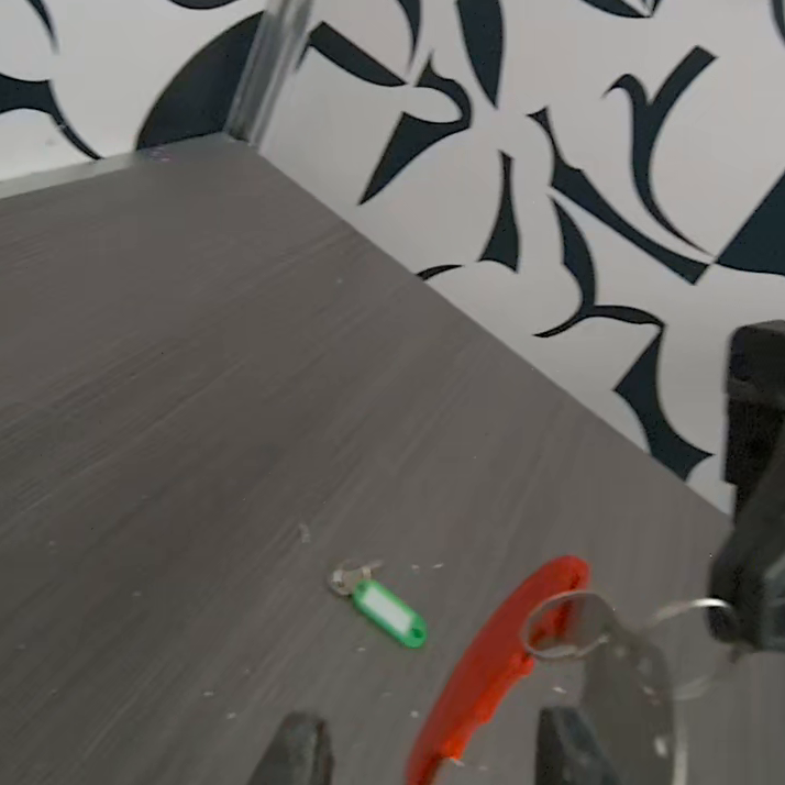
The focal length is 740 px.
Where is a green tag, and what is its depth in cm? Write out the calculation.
Location: (383, 607)
Endpoints: (357, 586), (423, 642)
Apparent size = √((423 - 357)² + (642 - 586)²) = 87 px
Actual size ≈ 4.9 cm
Distance = focal length · actual size / apparent size = 740 · 4.9 / 87 = 41.7 cm
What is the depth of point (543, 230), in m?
0.731
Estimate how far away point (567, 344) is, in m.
0.762
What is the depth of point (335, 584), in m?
0.422
